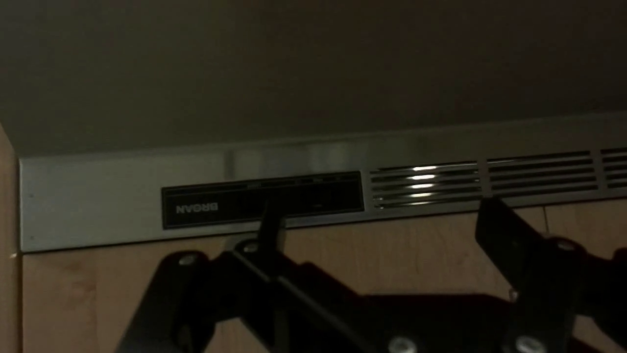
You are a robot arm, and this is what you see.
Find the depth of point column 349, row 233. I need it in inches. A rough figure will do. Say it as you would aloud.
Ten inches.
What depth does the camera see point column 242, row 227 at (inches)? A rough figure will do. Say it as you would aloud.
Ten inches.
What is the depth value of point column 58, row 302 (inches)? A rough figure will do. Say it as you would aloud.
Ten inches.
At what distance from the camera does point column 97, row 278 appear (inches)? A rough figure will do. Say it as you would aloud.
Ten inches.
